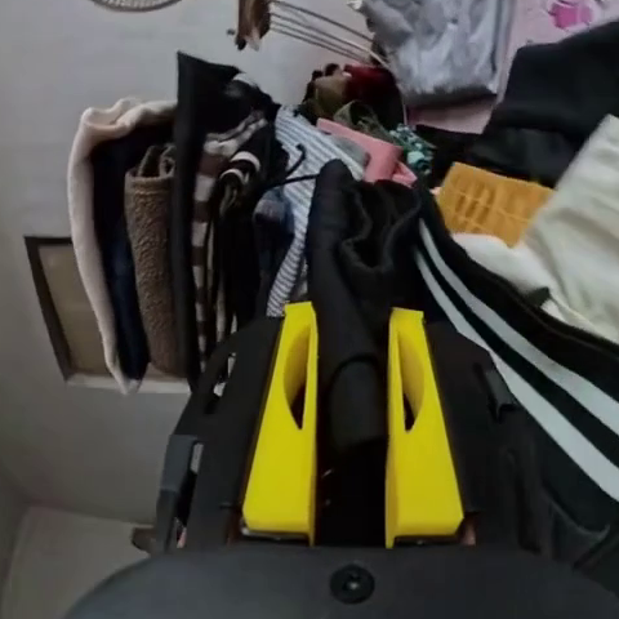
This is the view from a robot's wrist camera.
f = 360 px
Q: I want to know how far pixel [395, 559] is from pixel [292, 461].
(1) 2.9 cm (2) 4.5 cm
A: (1)
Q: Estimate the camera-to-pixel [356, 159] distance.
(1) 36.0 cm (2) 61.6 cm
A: (1)
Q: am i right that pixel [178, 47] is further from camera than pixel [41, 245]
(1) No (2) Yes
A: (1)
